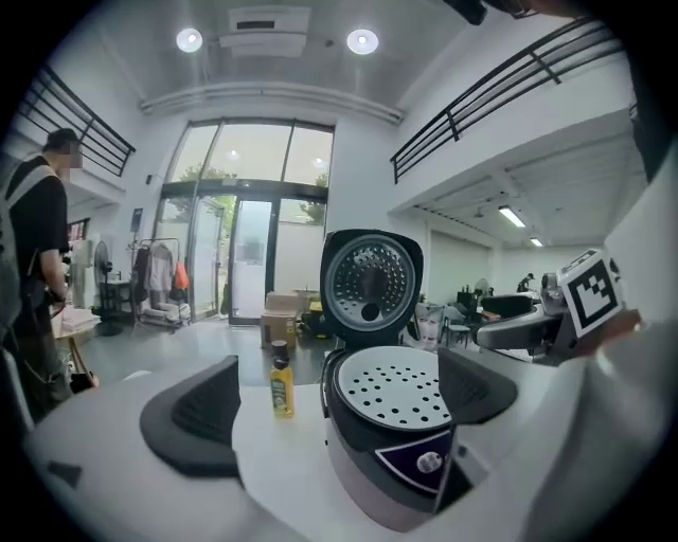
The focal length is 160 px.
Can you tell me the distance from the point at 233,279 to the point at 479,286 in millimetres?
5719

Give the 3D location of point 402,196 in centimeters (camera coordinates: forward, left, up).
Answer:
(254.2, -104.4, 137.0)

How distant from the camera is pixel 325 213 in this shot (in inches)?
115.78

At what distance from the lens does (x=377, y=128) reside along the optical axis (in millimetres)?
2856

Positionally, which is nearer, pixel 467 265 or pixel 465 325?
pixel 465 325

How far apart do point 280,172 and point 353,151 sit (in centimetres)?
152.7

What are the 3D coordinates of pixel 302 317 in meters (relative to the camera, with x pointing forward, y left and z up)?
(2.687, 0.693, -0.745)

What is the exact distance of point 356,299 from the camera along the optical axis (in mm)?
375

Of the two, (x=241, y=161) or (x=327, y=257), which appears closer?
(x=327, y=257)

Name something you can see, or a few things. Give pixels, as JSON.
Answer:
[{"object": "tray", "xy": [398, 386]}]

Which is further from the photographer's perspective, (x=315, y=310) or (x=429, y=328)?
(x=429, y=328)

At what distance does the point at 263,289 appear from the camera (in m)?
2.70

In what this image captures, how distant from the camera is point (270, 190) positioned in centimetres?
259.9

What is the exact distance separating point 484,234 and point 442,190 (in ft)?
11.12

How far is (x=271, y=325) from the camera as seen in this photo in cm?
196.8

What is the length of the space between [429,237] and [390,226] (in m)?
1.05

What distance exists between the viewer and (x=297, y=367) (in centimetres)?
162.2

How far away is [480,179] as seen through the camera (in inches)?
63.65
